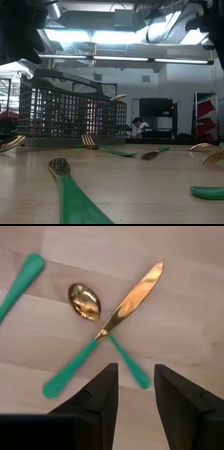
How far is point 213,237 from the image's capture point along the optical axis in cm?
27.5

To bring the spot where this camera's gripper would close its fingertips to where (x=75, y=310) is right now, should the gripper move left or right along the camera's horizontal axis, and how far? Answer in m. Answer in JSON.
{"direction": "left", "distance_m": 0.062}

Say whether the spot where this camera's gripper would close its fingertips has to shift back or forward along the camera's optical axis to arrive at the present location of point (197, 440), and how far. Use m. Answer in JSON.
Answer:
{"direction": "back", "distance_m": 0.046}

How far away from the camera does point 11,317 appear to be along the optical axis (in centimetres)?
27.2

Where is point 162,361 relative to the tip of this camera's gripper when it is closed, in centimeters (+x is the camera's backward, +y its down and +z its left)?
(-17.8, 1.5, -5.7)

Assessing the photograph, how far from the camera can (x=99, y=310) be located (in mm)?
273

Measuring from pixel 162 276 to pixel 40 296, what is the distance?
0.549ft

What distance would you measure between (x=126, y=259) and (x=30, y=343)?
171 mm

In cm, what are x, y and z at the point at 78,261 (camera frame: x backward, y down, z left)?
(-27.0, -10.2, 4.5)

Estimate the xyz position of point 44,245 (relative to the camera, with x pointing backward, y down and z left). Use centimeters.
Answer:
(-26.7, -12.1, 8.8)

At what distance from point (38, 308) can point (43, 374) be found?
8.9cm

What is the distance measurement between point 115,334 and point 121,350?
0.075ft

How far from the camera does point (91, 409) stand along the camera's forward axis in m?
0.06

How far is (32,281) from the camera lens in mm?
268

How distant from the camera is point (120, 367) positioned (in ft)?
0.93

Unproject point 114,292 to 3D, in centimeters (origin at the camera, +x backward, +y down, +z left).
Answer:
(-27.5, -6.1, -0.3)

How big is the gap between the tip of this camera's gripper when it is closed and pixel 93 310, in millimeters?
177

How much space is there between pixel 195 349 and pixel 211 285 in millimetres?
93

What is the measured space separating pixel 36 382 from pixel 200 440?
0.26 meters

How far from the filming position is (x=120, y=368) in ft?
0.93

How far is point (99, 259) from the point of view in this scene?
271 mm

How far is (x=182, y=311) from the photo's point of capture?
0.925 feet
